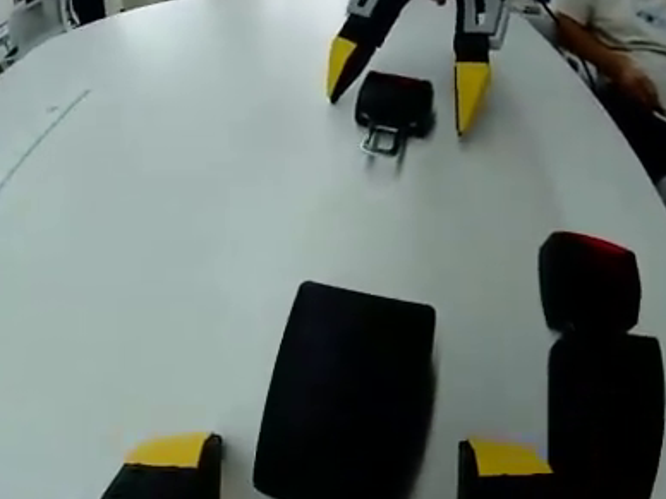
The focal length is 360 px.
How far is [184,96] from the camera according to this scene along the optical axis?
27.9 centimetres

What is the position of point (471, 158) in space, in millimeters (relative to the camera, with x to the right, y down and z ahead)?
(92, -61, 224)

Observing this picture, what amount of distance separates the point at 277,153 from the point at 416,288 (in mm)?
124

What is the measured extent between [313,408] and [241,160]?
166 mm

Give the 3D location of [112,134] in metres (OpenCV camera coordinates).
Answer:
(-0.182, -0.098, 0.251)

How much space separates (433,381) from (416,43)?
0.366m

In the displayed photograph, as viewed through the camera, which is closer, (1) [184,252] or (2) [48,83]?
(1) [184,252]

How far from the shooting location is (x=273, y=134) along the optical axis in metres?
0.237

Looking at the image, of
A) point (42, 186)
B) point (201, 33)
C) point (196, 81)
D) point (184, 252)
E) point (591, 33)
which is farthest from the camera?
point (591, 33)

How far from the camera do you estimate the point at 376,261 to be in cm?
17.2

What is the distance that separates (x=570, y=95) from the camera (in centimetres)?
31.1

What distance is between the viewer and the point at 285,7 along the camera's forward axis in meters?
0.461

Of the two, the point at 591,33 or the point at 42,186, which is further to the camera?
the point at 591,33

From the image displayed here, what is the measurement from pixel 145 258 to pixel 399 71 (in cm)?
26.7

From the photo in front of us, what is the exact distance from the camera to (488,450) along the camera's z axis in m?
0.091

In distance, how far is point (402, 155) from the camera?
0.223 meters

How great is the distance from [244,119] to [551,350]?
0.796 feet

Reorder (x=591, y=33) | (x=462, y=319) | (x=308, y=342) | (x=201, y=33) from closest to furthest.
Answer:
(x=308, y=342) → (x=462, y=319) → (x=201, y=33) → (x=591, y=33)

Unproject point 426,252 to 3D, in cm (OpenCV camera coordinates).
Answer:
(4.6, 0.2, 17.6)

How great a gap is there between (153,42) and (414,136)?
1.341 ft

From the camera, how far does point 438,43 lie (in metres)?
0.363

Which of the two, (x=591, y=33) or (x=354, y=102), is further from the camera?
(x=591, y=33)

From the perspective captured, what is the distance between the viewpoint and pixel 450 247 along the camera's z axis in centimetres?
17.8
